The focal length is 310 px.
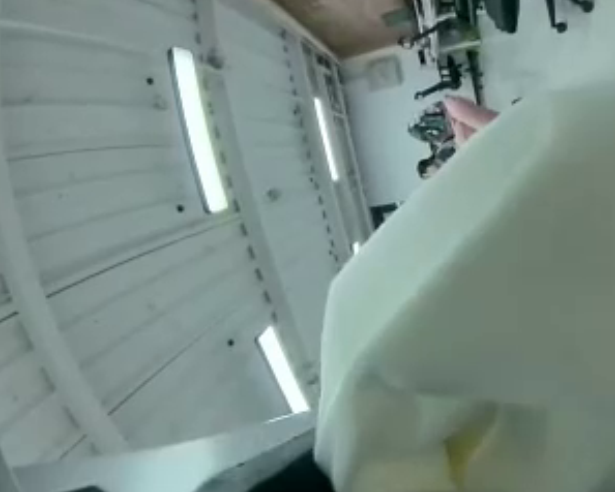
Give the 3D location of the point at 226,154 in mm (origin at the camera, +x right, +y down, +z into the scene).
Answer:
(-801, -878, 3106)

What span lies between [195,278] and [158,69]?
171.9 centimetres

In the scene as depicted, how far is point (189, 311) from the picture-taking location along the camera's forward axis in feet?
8.13

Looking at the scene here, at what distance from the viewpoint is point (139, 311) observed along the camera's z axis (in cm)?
211.2

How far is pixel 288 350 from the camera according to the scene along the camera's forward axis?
350.0 centimetres

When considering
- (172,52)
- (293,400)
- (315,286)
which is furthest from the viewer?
(315,286)

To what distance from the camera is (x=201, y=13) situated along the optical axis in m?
2.84

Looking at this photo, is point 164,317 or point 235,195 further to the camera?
point 235,195

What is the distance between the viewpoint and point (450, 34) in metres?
3.93

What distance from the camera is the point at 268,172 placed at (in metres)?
3.80

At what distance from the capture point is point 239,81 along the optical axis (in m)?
3.47

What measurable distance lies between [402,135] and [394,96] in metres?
0.68

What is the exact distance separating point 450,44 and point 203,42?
348.4cm

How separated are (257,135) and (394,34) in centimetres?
300.7

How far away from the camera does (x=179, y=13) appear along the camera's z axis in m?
2.68

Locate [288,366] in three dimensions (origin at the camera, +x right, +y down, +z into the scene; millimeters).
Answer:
(-196, 1042, 2696)

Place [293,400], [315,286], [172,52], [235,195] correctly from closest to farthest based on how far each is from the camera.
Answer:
[172,52], [293,400], [235,195], [315,286]

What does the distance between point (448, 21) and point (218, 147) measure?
8.305 ft

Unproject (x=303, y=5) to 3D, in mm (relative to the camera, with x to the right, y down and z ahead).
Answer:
(-254, -3131, 3663)

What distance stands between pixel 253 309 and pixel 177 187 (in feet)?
4.32

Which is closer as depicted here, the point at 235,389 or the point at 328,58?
the point at 235,389

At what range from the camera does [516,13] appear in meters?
1.14

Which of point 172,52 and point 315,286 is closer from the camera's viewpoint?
point 172,52
